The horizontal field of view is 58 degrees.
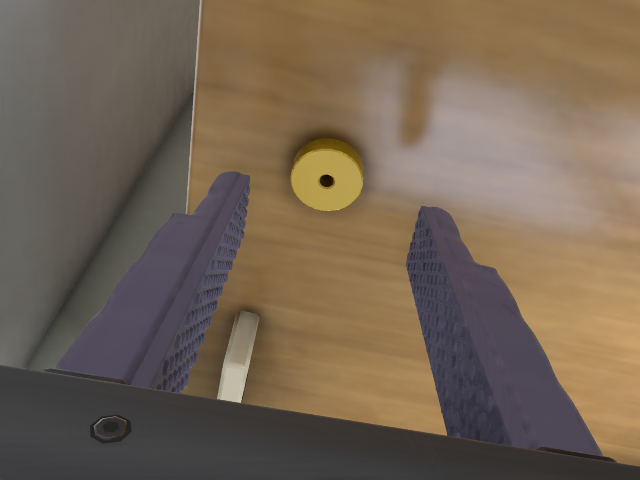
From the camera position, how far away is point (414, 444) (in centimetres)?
7.7

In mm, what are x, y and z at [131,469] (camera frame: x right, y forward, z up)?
(-21, 65, -26)

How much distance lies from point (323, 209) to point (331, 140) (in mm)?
30

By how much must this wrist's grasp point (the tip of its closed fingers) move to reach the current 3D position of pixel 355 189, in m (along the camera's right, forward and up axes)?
(0.011, 0.031, 0.014)

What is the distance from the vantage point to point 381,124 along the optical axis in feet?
0.760

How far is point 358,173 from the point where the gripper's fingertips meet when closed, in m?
0.035

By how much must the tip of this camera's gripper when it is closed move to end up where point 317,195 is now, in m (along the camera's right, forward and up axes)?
(-0.005, 0.034, 0.012)

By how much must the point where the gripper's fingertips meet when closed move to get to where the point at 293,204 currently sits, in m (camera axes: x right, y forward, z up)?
(-0.016, 0.050, 0.009)

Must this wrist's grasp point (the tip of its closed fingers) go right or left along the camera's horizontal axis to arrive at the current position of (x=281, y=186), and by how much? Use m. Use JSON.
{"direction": "left", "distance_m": 0.021}

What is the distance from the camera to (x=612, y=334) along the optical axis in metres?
0.292

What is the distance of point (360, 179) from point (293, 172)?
0.028 m

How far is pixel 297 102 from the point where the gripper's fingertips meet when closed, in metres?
0.053

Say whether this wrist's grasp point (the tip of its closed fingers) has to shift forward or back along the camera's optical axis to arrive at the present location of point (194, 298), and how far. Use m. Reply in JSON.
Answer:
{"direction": "back", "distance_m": 0.084}

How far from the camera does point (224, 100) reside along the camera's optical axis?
23.0 centimetres

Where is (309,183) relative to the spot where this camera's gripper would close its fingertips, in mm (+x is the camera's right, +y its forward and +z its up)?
(-8, 31, 16)

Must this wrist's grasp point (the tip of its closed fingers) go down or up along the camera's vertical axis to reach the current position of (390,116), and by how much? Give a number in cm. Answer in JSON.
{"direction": "up", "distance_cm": 4.2}

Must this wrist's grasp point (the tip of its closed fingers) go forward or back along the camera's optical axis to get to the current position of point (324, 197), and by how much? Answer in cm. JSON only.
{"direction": "forward", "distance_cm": 3.5}

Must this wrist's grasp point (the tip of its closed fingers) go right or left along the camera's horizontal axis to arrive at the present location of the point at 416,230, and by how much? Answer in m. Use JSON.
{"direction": "right", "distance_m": 0.030}

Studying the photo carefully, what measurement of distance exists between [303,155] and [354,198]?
29mm

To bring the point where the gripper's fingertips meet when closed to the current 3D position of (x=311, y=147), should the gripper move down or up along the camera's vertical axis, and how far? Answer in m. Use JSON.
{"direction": "up", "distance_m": 0.030}
